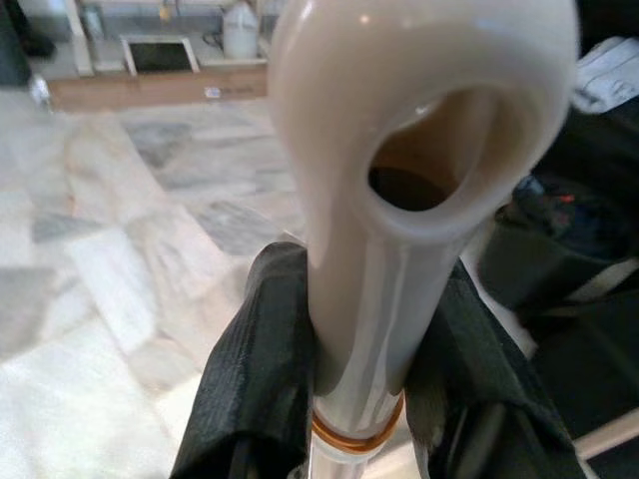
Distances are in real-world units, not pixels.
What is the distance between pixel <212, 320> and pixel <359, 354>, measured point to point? 34.5 inches
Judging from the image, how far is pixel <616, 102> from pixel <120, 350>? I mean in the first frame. 46.6 inches
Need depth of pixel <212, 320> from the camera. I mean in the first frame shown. 35.0 inches
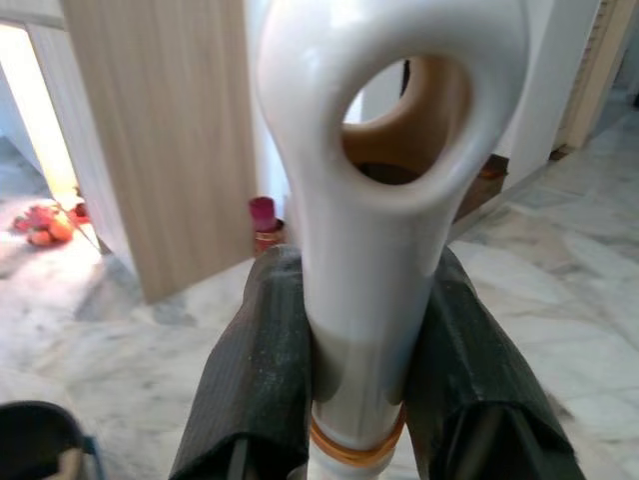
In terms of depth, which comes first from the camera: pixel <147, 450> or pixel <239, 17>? pixel <147, 450>
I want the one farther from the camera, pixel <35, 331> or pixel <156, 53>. pixel <35, 331>
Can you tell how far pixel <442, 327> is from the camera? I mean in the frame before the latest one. 2.7 inches
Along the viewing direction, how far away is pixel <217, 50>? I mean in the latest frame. 41.1 inches
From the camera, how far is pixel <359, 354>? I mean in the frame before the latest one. 2.6 inches
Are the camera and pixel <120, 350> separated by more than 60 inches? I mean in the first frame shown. no
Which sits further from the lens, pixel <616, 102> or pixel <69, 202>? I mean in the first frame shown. pixel <69, 202>
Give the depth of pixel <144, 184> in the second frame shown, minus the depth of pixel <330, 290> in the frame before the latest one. 39.4 inches
